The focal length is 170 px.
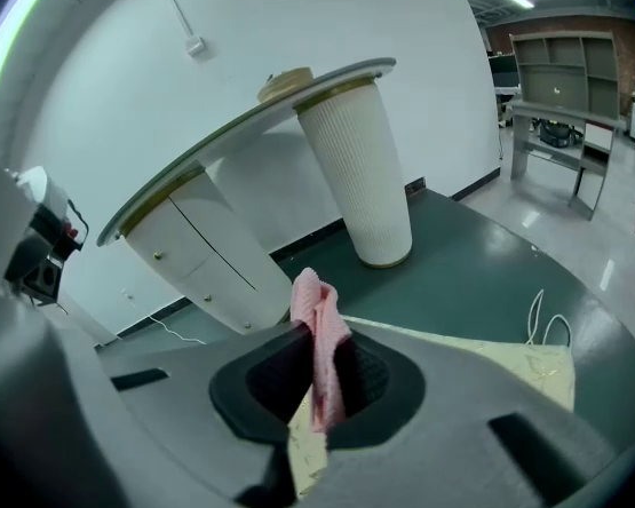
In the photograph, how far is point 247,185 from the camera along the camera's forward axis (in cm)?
87.8

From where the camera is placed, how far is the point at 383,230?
0.65 meters

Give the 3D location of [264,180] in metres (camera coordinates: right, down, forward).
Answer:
(-0.297, -0.408, 0.881)

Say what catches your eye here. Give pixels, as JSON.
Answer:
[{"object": "cloth", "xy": [318, 341]}, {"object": "seat", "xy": [530, 364]}]

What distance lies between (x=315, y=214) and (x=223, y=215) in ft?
1.97

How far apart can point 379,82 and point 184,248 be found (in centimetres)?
120.4

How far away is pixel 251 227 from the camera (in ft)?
3.37

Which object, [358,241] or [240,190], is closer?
[358,241]

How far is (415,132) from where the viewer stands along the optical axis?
2.729 ft

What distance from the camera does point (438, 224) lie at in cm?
80.7

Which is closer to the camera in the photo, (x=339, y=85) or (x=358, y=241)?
(x=339, y=85)

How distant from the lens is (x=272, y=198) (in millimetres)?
952

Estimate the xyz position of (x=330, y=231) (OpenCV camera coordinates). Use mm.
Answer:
(86, -152, 1158)

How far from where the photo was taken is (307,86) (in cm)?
28.7

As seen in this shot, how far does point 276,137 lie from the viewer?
0.76 meters

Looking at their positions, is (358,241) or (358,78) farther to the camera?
(358,241)

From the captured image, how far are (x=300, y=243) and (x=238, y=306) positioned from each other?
61.9cm

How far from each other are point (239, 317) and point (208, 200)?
476 millimetres
